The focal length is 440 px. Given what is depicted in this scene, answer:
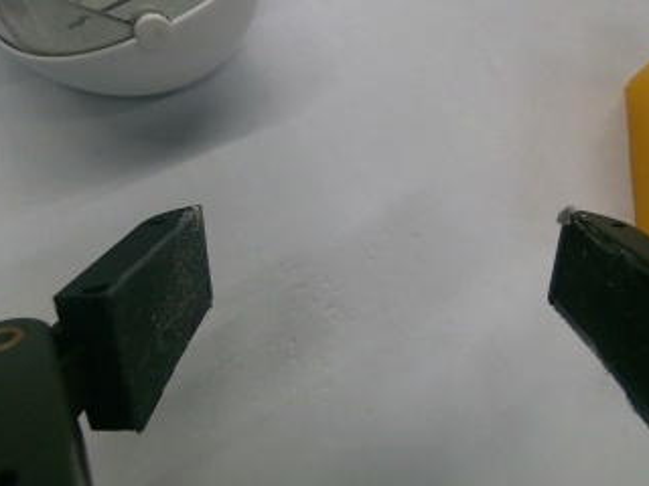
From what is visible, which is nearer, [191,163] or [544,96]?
[191,163]

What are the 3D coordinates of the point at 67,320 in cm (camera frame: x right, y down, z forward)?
(-3.9, 1.2, 7.0)

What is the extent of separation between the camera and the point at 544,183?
0.176 m

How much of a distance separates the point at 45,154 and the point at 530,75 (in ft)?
0.661

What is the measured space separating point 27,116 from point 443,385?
16.9 cm

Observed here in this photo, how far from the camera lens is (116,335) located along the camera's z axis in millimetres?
71

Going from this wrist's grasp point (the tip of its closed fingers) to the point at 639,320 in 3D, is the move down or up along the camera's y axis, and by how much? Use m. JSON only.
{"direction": "down", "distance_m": 0.018}

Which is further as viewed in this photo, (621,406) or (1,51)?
(1,51)

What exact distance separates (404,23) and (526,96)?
65 mm

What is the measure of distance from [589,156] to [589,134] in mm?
13

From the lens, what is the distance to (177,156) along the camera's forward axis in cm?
16.0

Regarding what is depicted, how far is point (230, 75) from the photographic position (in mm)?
177

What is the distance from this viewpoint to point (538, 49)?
8.13 inches

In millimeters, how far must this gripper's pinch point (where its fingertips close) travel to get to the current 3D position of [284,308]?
51

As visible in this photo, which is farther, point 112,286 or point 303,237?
point 303,237

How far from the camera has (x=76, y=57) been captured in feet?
0.409

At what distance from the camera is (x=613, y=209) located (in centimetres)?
17.5

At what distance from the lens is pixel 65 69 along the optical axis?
13.0 cm

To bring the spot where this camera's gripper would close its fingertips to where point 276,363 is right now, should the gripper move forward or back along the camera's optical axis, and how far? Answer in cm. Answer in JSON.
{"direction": "forward", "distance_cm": 2.9}

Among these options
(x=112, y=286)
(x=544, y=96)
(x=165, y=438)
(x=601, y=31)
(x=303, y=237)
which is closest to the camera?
(x=112, y=286)

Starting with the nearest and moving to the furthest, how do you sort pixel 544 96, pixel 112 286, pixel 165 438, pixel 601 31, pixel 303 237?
pixel 112 286 < pixel 165 438 < pixel 303 237 < pixel 544 96 < pixel 601 31

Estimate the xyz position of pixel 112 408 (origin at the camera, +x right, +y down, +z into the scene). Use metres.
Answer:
(-0.034, 0.027, 0.073)

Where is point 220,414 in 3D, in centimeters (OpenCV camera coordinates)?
(-3.0, 5.0, 12.9)

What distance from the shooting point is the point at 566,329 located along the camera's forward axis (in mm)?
152

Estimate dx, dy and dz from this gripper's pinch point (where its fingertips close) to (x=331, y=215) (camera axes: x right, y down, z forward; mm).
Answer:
(-9, -5, 51)

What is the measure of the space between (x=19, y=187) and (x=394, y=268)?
0.127 meters

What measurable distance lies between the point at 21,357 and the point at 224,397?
7.3cm
